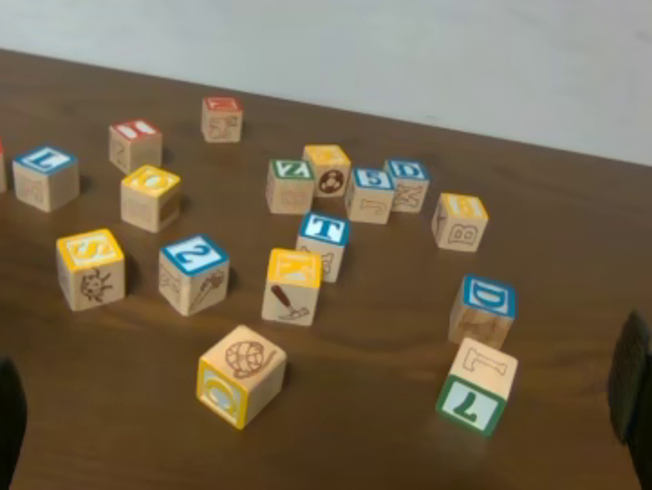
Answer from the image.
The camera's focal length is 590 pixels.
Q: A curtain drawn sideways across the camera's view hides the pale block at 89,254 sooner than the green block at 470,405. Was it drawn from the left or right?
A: Left
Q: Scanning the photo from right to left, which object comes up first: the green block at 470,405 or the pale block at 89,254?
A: The green block
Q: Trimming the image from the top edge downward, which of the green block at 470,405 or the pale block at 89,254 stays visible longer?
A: The green block
